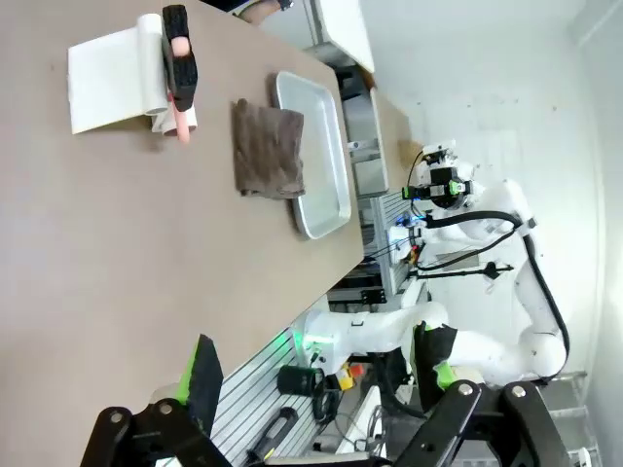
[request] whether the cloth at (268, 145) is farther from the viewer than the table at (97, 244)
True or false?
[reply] True.
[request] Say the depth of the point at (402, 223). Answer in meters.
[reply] 2.242 meters or so.
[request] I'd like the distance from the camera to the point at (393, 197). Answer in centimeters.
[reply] Roughly 229.9 centimeters.
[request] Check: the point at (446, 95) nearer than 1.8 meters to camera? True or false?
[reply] False.
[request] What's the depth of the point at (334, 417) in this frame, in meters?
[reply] The point at (334, 417) sits about 1.055 meters away.
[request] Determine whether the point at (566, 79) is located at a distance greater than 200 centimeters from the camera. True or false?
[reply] True.
